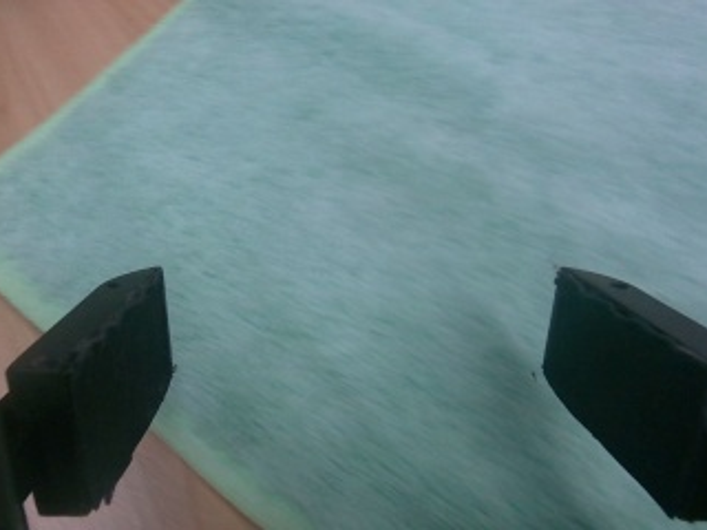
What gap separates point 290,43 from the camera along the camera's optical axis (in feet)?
0.57

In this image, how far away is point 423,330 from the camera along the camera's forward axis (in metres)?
0.12

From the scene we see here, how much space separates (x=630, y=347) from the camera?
0.07 m

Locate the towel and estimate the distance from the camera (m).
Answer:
(423,166), 0.148 m

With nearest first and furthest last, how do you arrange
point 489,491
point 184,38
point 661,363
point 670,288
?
point 661,363 < point 489,491 < point 670,288 < point 184,38

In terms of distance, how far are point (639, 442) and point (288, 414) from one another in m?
0.07

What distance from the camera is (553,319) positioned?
0.09m

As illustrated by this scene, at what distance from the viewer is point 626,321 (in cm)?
7.6

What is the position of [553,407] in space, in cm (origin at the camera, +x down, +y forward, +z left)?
(3.4, 11.7, -4.7)

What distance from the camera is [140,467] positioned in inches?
4.39

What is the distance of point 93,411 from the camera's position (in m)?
0.06

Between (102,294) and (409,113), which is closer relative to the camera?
(102,294)

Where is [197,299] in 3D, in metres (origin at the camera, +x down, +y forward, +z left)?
(0.009, 0.130, 0.043)

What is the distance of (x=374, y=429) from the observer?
11.5cm

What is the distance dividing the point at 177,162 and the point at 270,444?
0.09 meters

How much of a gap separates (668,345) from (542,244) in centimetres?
7.0

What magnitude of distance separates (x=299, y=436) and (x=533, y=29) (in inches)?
6.16

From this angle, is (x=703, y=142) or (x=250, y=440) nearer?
(x=250, y=440)
